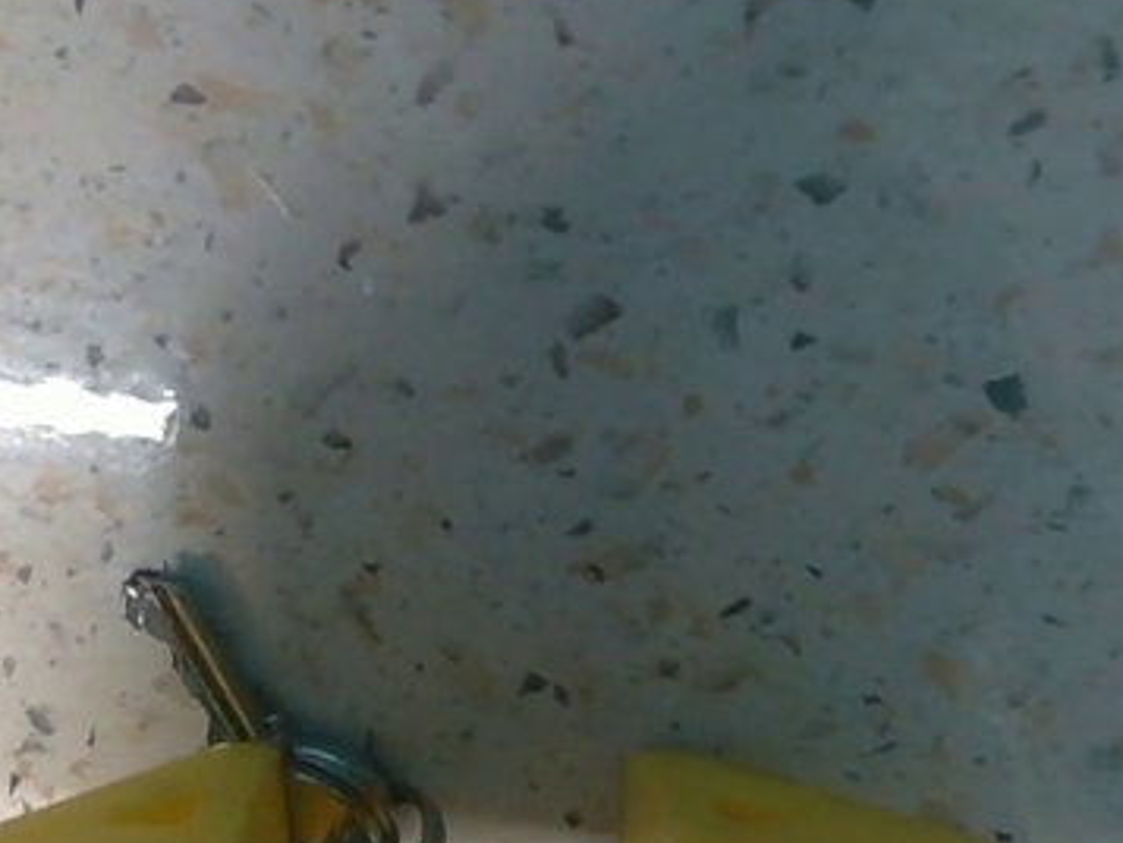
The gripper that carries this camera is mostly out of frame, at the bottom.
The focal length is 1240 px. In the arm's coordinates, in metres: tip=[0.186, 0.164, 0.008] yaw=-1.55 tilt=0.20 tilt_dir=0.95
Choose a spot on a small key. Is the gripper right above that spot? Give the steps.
Small key: at (206, 665)
Spot straight below the gripper: (453, 793)
Gap right in the image: about -0.019 m
Gap up in the image: about 0.011 m
Image right, in the arm's axes = (cos(yaw), sin(yaw)) = (cos(-1.55), sin(-1.55)) = (0.021, -1.000)
Image up, in the arm's axes = (-sin(yaw), cos(yaw)) = (1.000, 0.021)
Move = gap right * image right + gap up * image up = -0.019 * (0.021, -1.000) + 0.011 * (1.000, 0.021) = (0.011, 0.019) m
Target = tip + move = (0.186, 0.164) + (0.011, 0.019) = (0.197, 0.183) m
Length of the move = sqrt(0.011^2 + 0.019^2) = 0.022 m
Lined up (within 0.02 m)? 0.022 >= 0.02, so no
